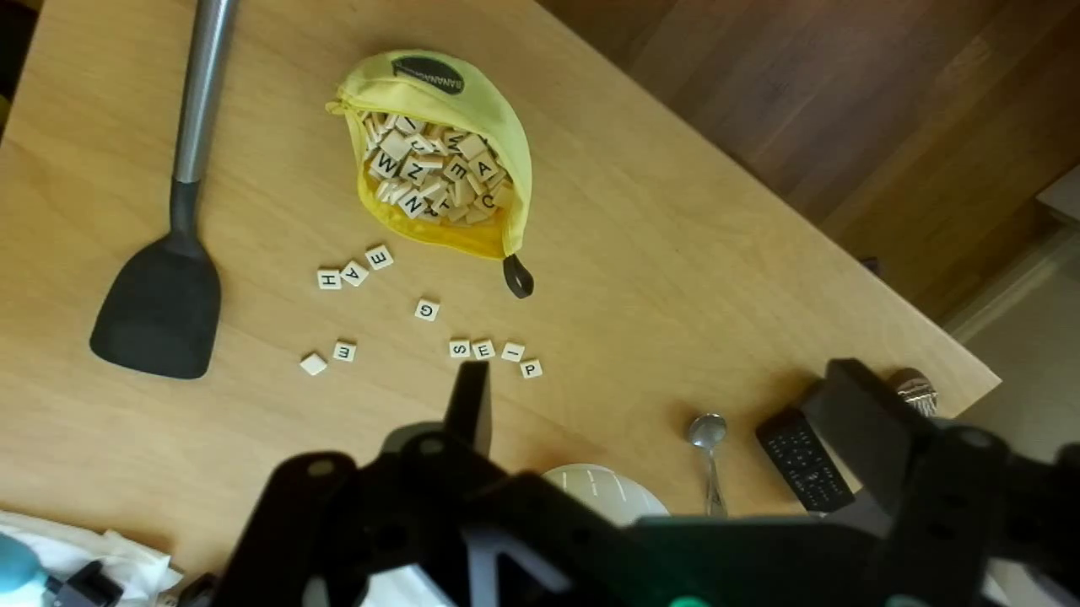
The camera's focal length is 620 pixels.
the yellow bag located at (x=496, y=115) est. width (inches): 6.1
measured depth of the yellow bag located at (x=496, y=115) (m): 0.454
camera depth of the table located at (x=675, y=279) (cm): 57.8
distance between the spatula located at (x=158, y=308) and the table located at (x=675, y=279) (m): 0.456
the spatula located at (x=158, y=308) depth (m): 0.531
